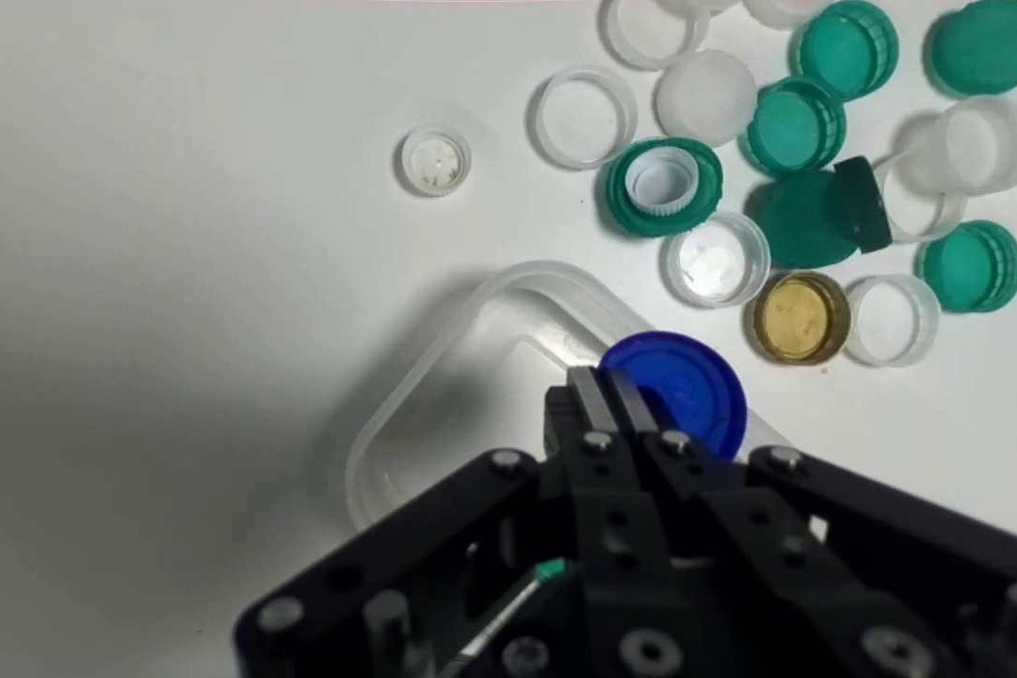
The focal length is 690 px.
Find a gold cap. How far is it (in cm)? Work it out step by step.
Pixel: (799, 319)
Edge pixels: (754, 330), (849, 307)
Span in pixels = √((849 − 754)² + (330 − 307)²) = 98 px
Real span ≈ 4.1 cm
Distance from the camera = focal length × real span / span in pixels = 690 × 4.1 / 98 = 28.9 cm
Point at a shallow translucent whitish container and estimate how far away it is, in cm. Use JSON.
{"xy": [468, 395], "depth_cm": 27.4}
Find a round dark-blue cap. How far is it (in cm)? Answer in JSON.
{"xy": [685, 386], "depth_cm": 17.3}
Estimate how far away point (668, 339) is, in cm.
17.5
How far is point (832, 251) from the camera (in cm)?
27.1
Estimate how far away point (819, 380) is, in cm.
29.5
